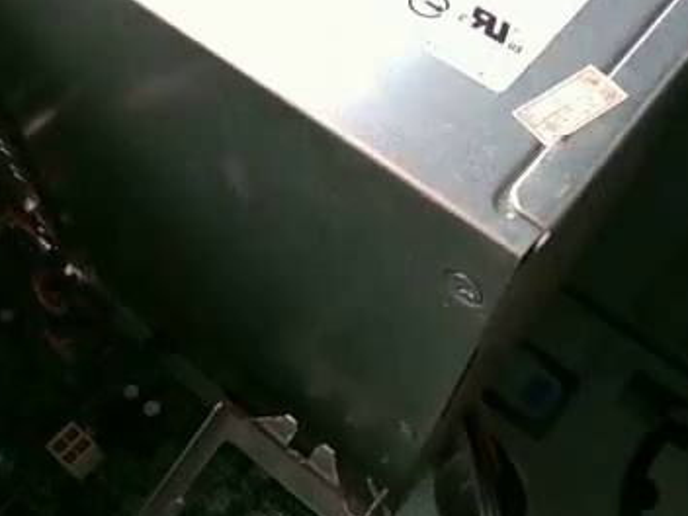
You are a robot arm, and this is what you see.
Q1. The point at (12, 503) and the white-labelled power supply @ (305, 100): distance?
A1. 162 mm

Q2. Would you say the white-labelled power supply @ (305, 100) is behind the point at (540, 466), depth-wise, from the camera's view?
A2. No

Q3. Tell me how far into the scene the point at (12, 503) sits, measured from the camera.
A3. 206 mm

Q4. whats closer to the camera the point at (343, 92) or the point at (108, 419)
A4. The point at (343, 92)

